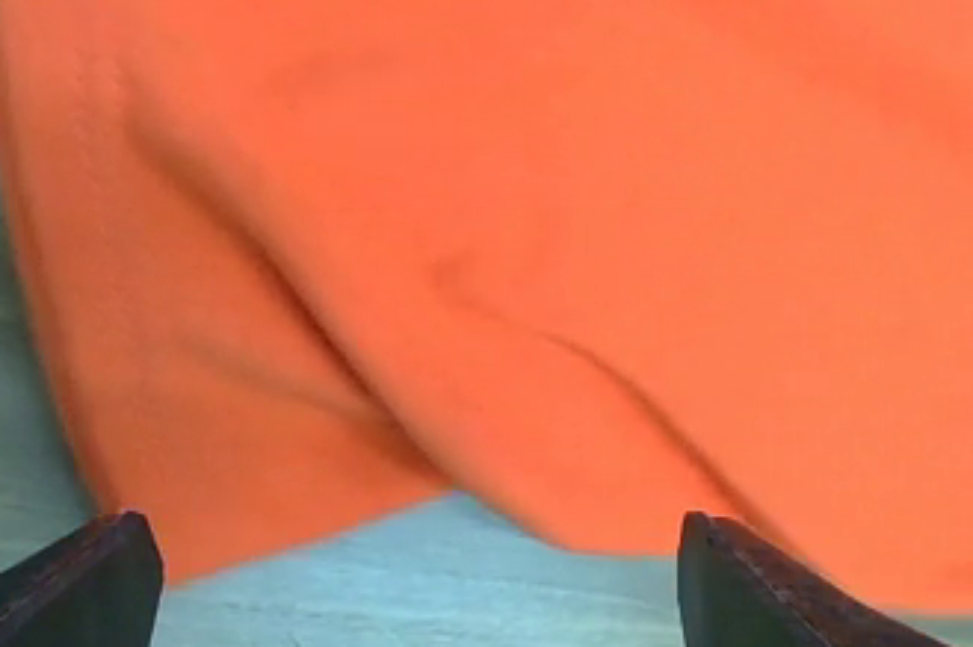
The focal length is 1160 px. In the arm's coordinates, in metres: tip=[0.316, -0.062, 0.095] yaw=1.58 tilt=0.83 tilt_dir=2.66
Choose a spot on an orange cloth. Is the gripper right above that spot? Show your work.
Orange cloth: at (823, 116)
Where the gripper would land: (232, 427)
Gap right in the picture ≈ 0.148 m
Gap up in the picture ≈ 0.063 m
Picture right, in the arm's axes = (cos(yaw), sin(yaw)) = (cos(1.58), sin(1.58)) = (-0.009, 1.000)
Picture up, in the arm's axes = (-sin(yaw), cos(yaw)) = (-1.000, -0.009)
Move = gap right × picture right + gap up × picture up = 0.148 × (-0.009, 1.000) + 0.063 × (-1.000, -0.009) = (-0.064, 0.147) m
Goal = tip + move = (0.316, -0.062) + (-0.064, 0.147) = (0.252, 0.085) m
Distance to move = √((-0.064)² + 0.147²) = 0.160 m
Lined up (within 0.02 m)? 0.160 ≥ 0.02, so no
